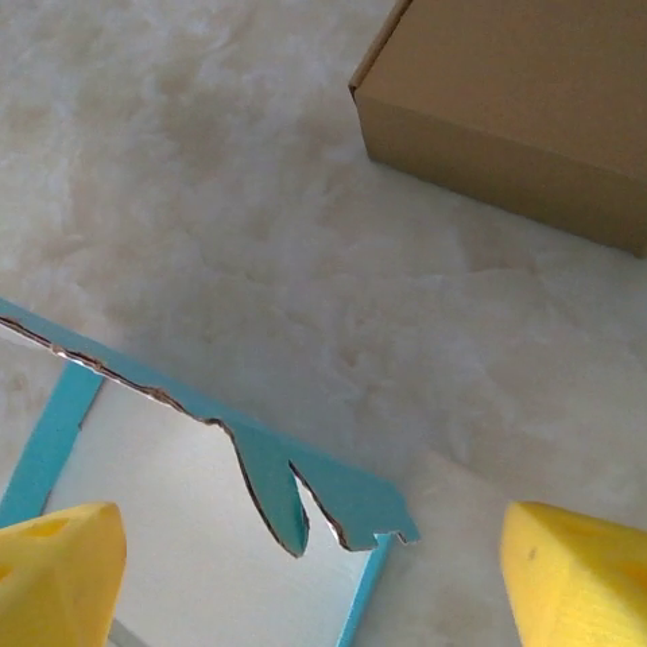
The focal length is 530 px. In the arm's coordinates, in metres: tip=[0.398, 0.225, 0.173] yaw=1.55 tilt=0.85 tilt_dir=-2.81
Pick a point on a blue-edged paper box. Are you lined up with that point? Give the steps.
Blue-edged paper box: at (175, 499)
Going straight down, the gripper lands at: (442, 519)
Error right in the picture ≈ -0.139 m
Error up in the picture ≈ 0.010 m
Picture right, in the arm's axes = (cos(yaw), sin(yaw)) = (cos(1.55), sin(1.55)) = (0.021, 1.000)
Picture up, in the arm's axes = (-sin(yaw), cos(yaw)) = (-1.000, 0.021)
Move = error right * picture right + error up * picture up = -0.139 * (0.021, 1.000) + 0.010 * (-1.000, 0.021) = (-0.013, -0.139) m
Target = tip + move = (0.398, 0.225) + (-0.013, -0.139) = (0.385, 0.086) m
Length of the move = sqrt((-0.013)^2 + (-0.139)^2) = 0.140 m
Lined up (within 0.02 m)? 0.140 >= 0.02, so no
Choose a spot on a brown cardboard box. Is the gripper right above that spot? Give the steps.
Brown cardboard box: at (566, 95)
Going straight down, the gripper lands at: (442, 519)
Error right in the picture ≈ 0.073 m
Error up in the picture ≈ 0.164 m
Picture right, in the arm's axes = (cos(yaw), sin(yaw)) = (cos(1.55), sin(1.55)) = (0.021, 1.000)
Picture up, in the arm's axes = (-sin(yaw), cos(yaw)) = (-1.000, 0.021)
Move = error right * picture right + error up * picture up = 0.073 * (0.021, 1.000) + 0.164 * (-1.000, 0.021) = (-0.162, 0.076) m
Target = tip + move = (0.398, 0.225) + (-0.162, 0.076) = (0.236, 0.301) m
Length of the move = sqrt((-0.162)^2 + 0.076^2) = 0.179 m
Lined up (within 0.02 m)? 0.179 >= 0.02, so no
